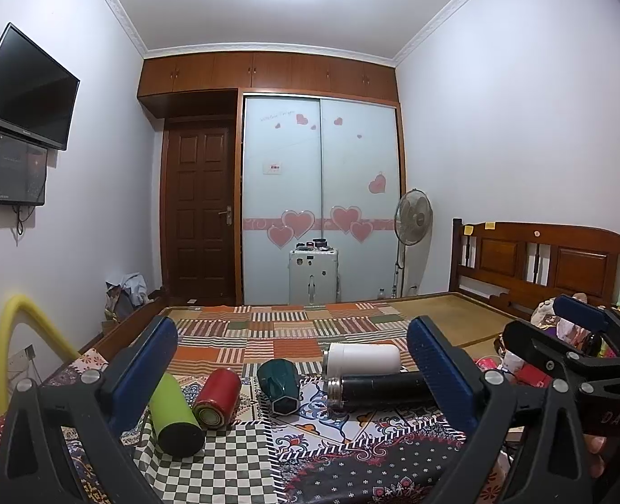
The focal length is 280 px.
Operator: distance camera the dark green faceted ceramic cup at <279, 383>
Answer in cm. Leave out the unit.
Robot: 40
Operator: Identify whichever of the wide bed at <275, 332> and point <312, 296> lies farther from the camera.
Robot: point <312, 296>
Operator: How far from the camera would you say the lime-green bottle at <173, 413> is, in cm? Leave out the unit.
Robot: 29
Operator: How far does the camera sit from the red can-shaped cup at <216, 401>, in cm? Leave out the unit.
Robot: 34
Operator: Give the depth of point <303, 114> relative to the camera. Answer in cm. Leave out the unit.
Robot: 227
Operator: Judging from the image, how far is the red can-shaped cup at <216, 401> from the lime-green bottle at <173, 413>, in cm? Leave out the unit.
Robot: 7
